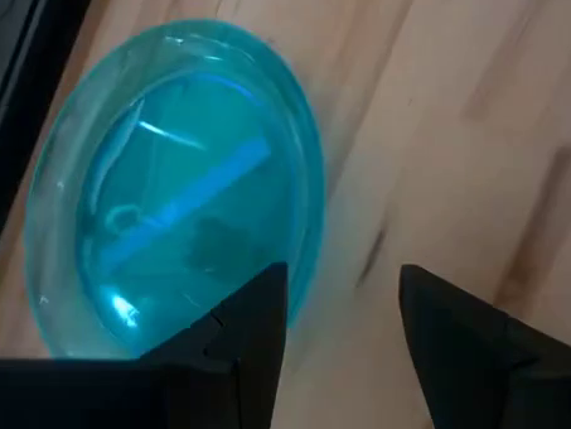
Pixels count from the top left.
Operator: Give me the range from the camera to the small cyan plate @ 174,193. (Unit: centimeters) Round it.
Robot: 16 cm.
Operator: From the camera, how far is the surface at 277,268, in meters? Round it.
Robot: 0.10 m.
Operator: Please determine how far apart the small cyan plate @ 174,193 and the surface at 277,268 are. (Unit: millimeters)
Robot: 75 mm.
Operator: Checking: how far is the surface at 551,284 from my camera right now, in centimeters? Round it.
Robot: 10 cm.
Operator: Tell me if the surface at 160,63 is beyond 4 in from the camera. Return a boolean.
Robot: True
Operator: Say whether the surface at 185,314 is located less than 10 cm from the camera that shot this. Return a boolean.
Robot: False
